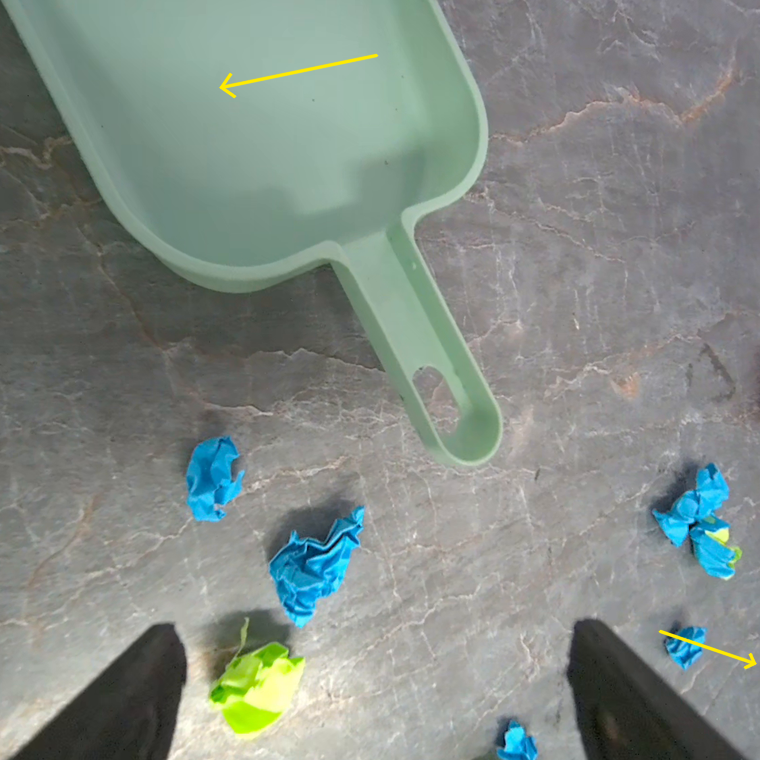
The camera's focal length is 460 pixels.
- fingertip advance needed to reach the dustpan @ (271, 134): 13.3 centimeters
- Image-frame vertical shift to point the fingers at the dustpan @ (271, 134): up
